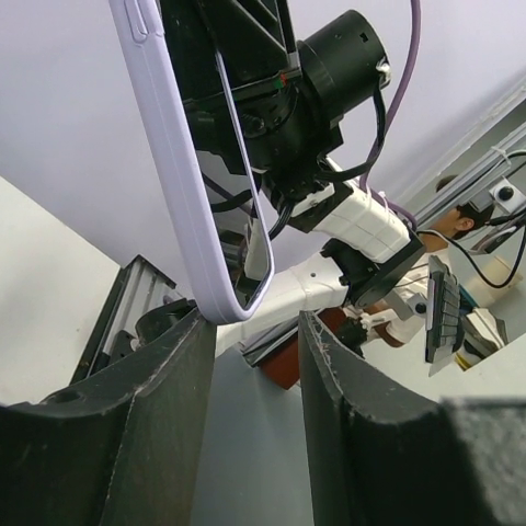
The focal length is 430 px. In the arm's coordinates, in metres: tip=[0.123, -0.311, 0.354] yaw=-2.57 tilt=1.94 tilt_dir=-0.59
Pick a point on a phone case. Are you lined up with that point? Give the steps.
Phone case: at (136, 16)
Going straight down, the gripper lands: left of the picture
Error right in the picture ≈ -0.084 m, after correcting for the viewing angle (in raw pixels, the point is right of the landing spot)
Error up in the picture ≈ -0.015 m
Picture right, in the arm's axes = (cos(yaw), sin(yaw)) = (cos(-2.57), sin(-2.57)) = (-0.841, -0.541)
Picture up, in the arm's axes = (-sin(yaw), cos(yaw)) = (0.541, -0.841)
Move = error right * picture right + error up * picture up = -0.084 * (-0.841, -0.541) + (-0.015) * (0.541, -0.841) = (0.063, 0.058) m
Target = tip + move = (0.123, -0.311) + (0.063, 0.058) = (0.186, -0.253) m
Distance to move = sqrt(0.063^2 + 0.058^2) = 0.086 m
Lined up (within 0.02 m)? 0.086 >= 0.02, so no
